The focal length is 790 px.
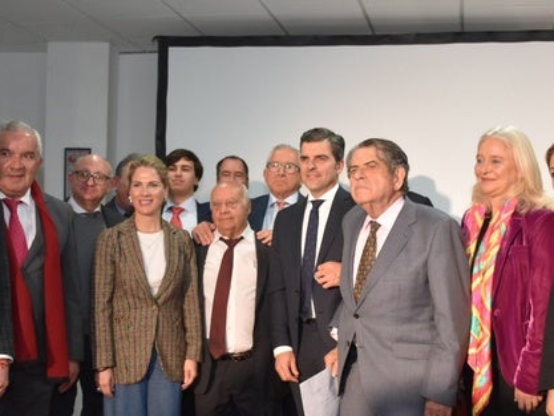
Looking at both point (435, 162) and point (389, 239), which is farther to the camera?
point (435, 162)

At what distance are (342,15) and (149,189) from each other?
9.11 ft

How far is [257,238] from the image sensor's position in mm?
3695

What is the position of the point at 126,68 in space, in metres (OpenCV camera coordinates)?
(-1.32, -1.23, 6.98)

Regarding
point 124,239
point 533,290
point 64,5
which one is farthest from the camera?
point 64,5

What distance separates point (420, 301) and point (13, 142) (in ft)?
5.73

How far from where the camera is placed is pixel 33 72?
711 centimetres

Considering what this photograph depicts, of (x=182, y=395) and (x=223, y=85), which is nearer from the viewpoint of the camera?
(x=182, y=395)

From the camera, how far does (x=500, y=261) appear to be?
2.88 meters

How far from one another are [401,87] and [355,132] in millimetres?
495

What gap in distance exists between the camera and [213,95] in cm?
632

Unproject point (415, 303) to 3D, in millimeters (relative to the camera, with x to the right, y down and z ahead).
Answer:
(500, 346, 2850)

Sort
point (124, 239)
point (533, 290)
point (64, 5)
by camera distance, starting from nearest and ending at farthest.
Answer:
point (533, 290) < point (124, 239) < point (64, 5)

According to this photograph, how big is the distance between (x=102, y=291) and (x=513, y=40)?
3899mm

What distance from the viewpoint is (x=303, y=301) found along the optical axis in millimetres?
3422

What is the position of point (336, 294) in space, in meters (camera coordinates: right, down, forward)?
(0.25, 0.36, 3.31)

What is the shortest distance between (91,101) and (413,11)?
2.84m

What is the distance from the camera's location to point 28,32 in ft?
21.0

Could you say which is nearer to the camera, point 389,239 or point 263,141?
point 389,239

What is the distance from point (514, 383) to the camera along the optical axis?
2757 millimetres

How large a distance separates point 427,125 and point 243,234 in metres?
2.83

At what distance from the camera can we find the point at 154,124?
6.97 m

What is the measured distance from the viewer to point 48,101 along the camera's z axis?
6750mm
